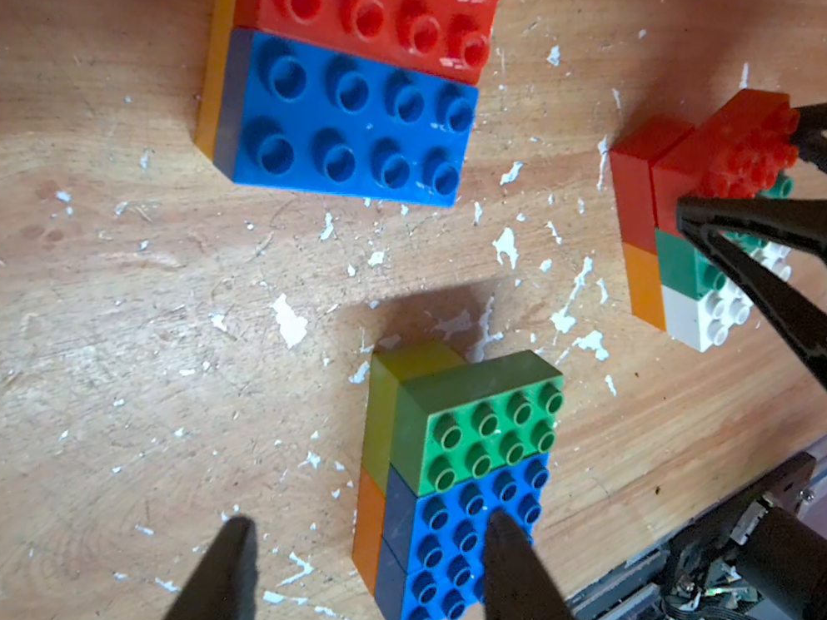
Prompt: To push the blue brick at (336, 124) toward the dark green lego brick at (474, 415), should I put my hand on the right or left side of the blue brick at (336, 124), as seen from the camera?
Response: Left.

Prompt: If the blue brick at (336, 124) stays put and the dark green lego brick at (474, 415) is nudged sideways toward it, is the dark green lego brick at (474, 415) nudged right or left?
Response: Left.

Prompt: Considering only the blue brick at (336, 124) and the lime brick at (396, 366), is the lime brick at (396, 366) in the background or the foreground?
Response: The background.

